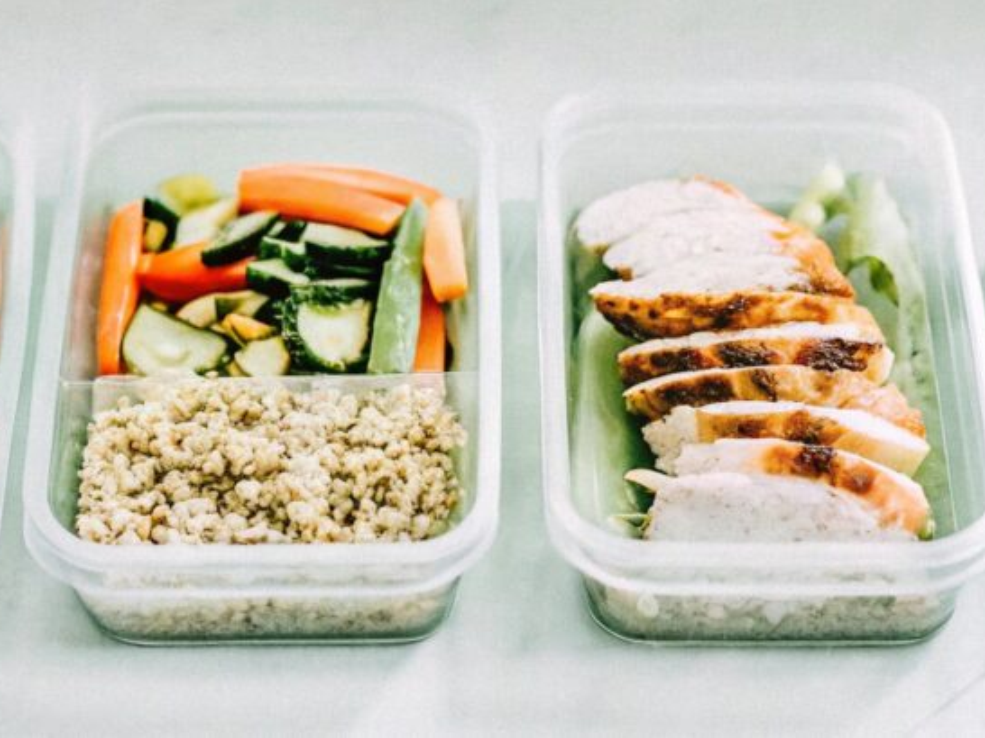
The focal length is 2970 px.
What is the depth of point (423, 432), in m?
0.903
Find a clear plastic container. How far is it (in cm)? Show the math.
Location: (962, 363)
Edge pixels: (729, 87), (823, 641)
Size in pixels = sqrt((823 - 729)**2 + (641 - 87)**2) = 562 px
Physical size ~ 17.6 cm
Depth = focal length * physical size / size in pixels = 2970 * 17.6 / 562 = 93.0 cm
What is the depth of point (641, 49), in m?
1.094
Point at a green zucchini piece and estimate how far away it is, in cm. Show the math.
Location: (399, 295)
Edge pixels: (386, 372), (417, 199)
Size in pixels = sqrt((417 - 386)**2 + (372 - 199)**2) = 176 px
Physical size ~ 5.7 cm
Depth = focal length * physical size / size in pixels = 2970 * 5.7 / 176 = 96.2 cm
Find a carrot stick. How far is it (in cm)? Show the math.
Location: (361, 181)
Edge pixels: (255, 170), (437, 195)
Size in pixels = sqrt((437 - 255)**2 + (195 - 170)**2) = 184 px
Physical size ~ 6.3 cm
Depth = focal length * physical size / size in pixels = 2970 * 6.3 / 184 = 101.7 cm
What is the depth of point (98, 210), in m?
1.002
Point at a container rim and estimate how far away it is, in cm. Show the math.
Location: (765, 558)
Edge pixels: (688, 85), (821, 594)
Size in pixels = sqrt((821 - 688)**2 + (594 - 85)**2) = 526 px
Physical size ~ 15.4 cm
Depth = focal length * physical size / size in pixels = 2970 * 15.4 / 526 = 87.0 cm
